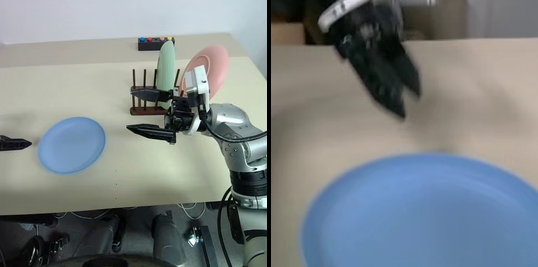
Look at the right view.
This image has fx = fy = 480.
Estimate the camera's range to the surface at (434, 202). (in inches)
about 15.4 inches
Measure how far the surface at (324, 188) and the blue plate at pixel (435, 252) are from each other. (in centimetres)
about 9.9 centimetres
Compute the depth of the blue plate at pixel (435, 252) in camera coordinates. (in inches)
about 13.6 inches
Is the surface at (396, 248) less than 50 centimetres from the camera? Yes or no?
yes
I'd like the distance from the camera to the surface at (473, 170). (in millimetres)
about 410 millimetres
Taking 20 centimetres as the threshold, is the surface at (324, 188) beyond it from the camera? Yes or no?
yes
